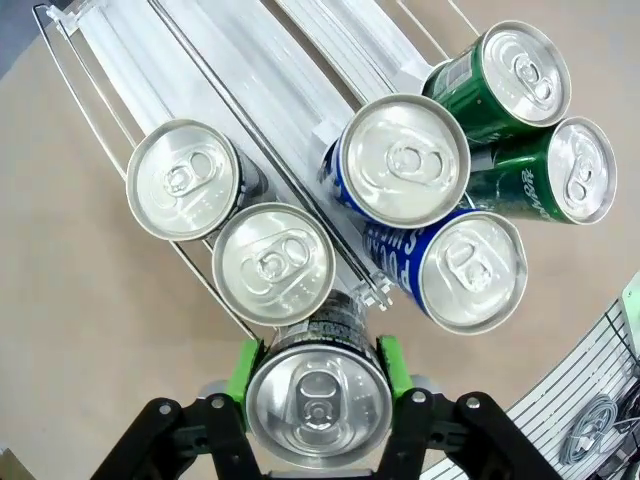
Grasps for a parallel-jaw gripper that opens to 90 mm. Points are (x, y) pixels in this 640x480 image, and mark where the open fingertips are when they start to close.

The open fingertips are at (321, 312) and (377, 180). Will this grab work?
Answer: No

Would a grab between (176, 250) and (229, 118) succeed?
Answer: Yes

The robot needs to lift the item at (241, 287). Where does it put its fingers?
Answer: [[198, 263], [281, 169]]

